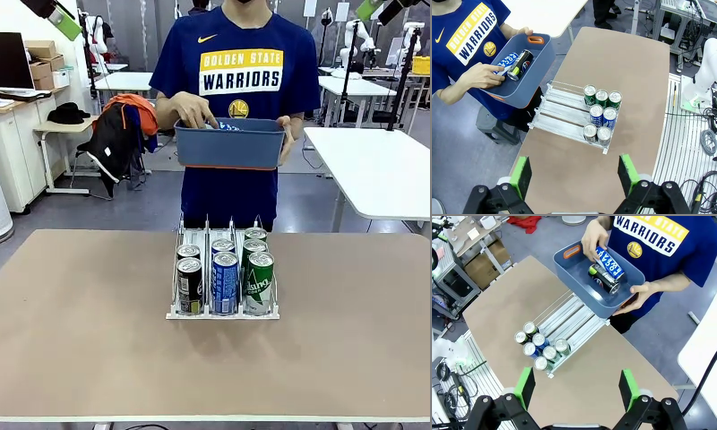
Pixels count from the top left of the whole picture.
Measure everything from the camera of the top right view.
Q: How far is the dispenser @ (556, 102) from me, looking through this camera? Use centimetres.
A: 81.1 cm.
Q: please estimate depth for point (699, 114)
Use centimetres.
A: 79.7 cm.
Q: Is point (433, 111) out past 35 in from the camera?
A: Yes.
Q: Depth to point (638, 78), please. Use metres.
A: 0.812 m.
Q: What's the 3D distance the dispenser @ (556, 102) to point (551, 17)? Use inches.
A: 30.2 in.
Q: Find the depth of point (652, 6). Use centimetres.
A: 244.7 cm.
